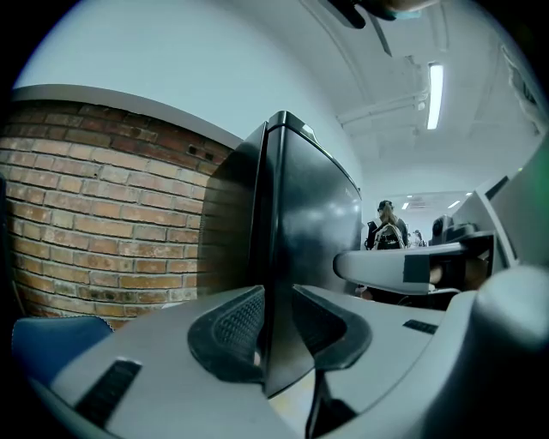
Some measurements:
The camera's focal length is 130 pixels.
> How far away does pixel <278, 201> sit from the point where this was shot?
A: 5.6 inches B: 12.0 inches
A
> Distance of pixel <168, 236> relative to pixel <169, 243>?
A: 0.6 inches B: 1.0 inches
B
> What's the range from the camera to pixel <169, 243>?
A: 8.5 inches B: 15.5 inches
B
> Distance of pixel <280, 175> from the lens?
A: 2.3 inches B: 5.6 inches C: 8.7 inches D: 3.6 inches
B
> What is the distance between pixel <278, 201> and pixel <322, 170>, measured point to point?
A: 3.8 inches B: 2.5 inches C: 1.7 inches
A
